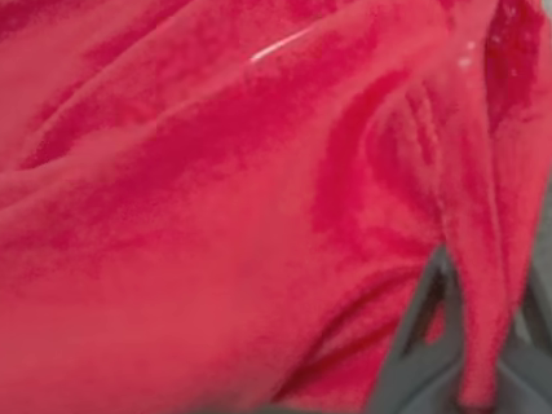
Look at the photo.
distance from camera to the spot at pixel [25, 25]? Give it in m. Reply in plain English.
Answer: Looking through the camera, the spot at pixel [25, 25] is about 0.260 metres away.
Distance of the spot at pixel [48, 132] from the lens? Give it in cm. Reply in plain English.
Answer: The spot at pixel [48, 132] sits 21.8 centimetres from the camera.
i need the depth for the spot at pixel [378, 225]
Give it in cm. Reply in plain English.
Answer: Along the camera's viewing axis, the spot at pixel [378, 225] is 14.1 centimetres out.
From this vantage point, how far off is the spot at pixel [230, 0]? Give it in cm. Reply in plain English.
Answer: The camera is separated from the spot at pixel [230, 0] by 20.7 centimetres.
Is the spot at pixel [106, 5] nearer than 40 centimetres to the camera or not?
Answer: Yes.
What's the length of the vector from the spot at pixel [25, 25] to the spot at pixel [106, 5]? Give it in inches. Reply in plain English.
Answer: From the spot at pixel [25, 25] to the spot at pixel [106, 5] it is 1.4 inches.
